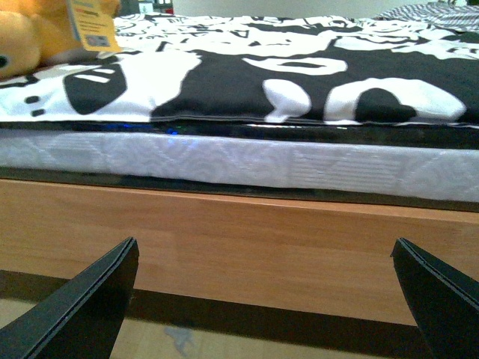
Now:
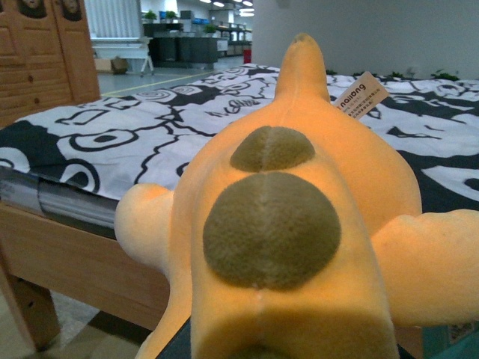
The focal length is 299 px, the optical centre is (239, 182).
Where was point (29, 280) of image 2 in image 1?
out of view
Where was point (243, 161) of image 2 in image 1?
moved
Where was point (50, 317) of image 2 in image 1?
out of view
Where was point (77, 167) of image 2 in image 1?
out of view
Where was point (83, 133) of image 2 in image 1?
out of view
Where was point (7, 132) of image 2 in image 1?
out of view
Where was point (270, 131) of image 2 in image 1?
out of view
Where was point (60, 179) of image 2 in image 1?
out of view
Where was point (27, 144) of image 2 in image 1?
out of view
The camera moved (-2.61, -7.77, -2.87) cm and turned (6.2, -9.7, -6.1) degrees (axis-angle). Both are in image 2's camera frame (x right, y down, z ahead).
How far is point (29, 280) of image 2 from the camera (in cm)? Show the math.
Match in image 1: out of view, so can't triangulate
Estimated depth: about 57.1 cm
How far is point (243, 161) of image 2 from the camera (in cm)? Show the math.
Match in image 1: it moved, so can't triangulate
Estimated depth: about 5.9 cm
